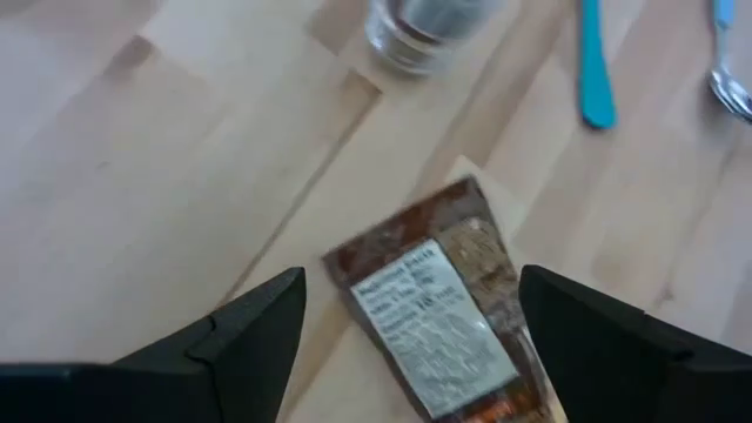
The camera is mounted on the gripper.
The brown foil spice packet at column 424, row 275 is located 54 mm from the end effector's fingertips.
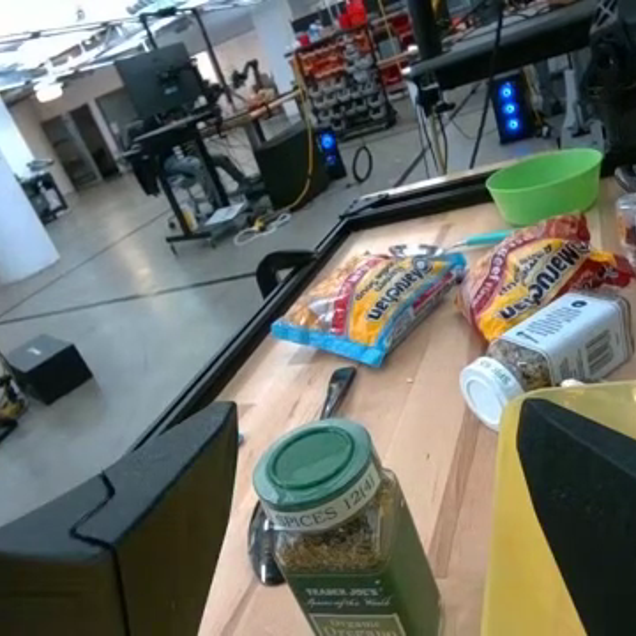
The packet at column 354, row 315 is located 362 mm from the end effector's fingertips.
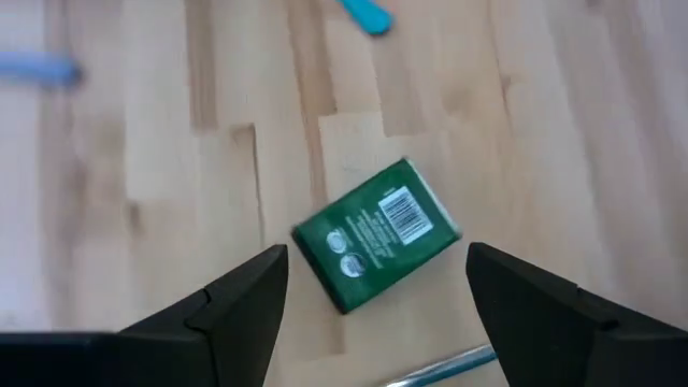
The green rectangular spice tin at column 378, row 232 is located 88 mm from the end effector's fingertips.
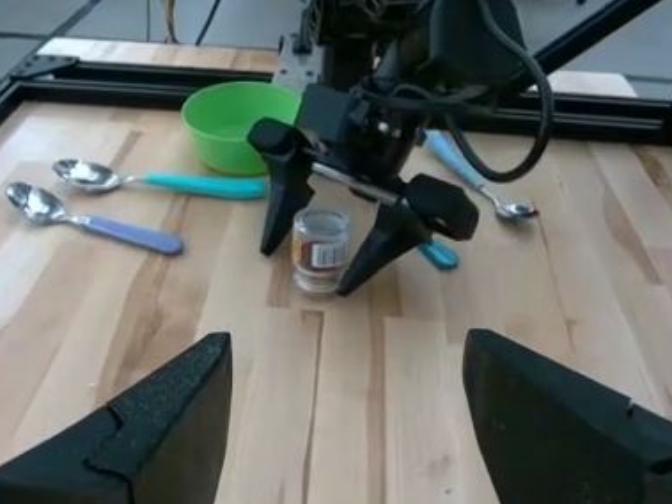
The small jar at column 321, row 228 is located 294 mm from the end effector's fingertips.
